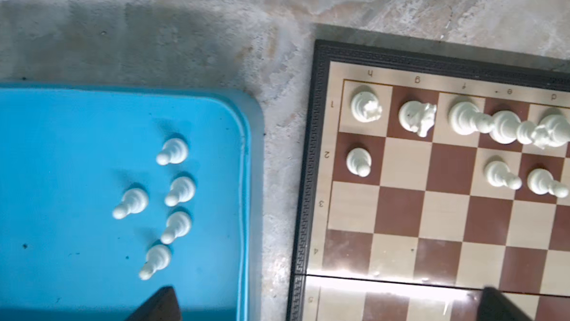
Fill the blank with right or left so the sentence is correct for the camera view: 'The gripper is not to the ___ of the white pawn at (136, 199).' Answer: left
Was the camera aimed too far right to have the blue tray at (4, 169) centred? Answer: yes
